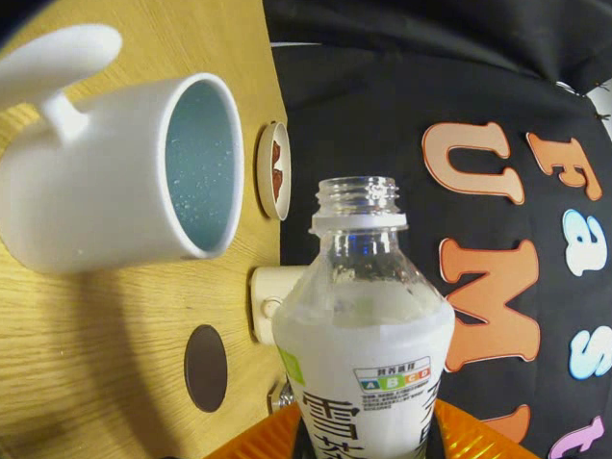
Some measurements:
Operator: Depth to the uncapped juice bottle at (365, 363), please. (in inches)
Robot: The uncapped juice bottle at (365, 363) sits 2.9 inches from the camera.
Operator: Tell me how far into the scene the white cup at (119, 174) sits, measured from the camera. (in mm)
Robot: The depth of the white cup at (119, 174) is 70 millimeters.
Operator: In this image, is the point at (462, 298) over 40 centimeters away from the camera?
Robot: Yes.
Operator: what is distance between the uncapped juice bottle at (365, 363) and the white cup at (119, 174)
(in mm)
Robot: A straight line from the uncapped juice bottle at (365, 363) to the white cup at (119, 174) would be 85 millimeters long.
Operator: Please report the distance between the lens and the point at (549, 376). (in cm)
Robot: Measured from the camera, the point at (549, 376) is 55.8 centimeters away.
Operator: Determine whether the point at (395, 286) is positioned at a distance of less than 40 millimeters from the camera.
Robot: No.
